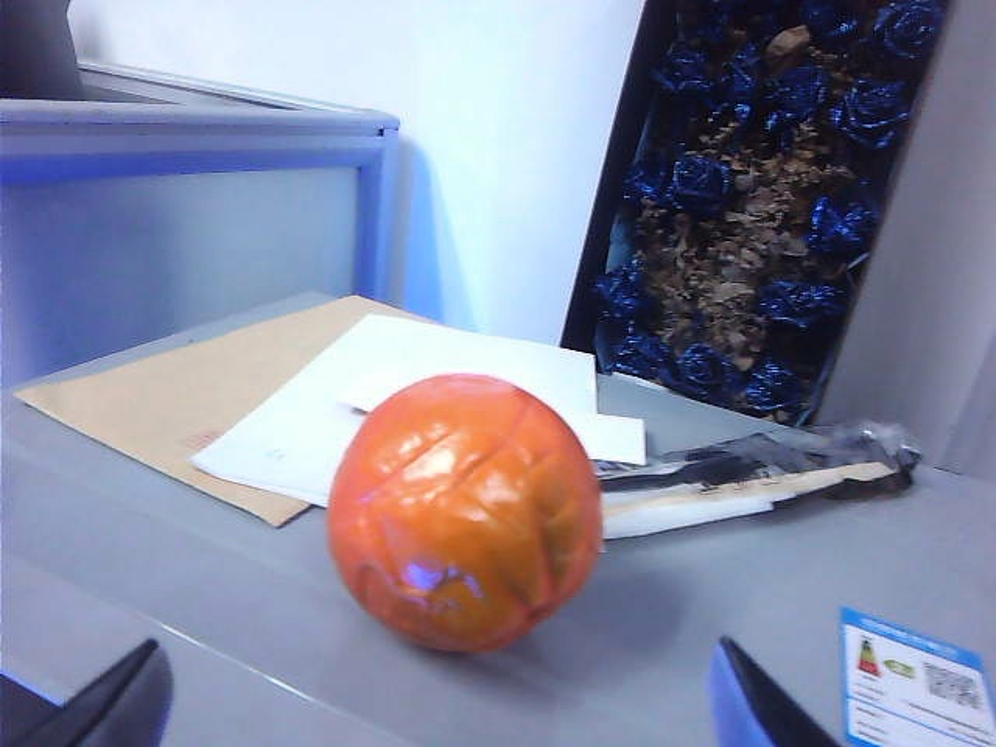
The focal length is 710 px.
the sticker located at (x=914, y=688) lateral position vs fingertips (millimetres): 132 right
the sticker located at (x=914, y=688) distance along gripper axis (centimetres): 7.5
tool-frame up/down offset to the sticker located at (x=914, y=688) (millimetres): 114 down
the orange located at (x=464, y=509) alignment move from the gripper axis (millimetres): 3 left / 35 down
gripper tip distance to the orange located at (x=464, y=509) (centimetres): 7.3
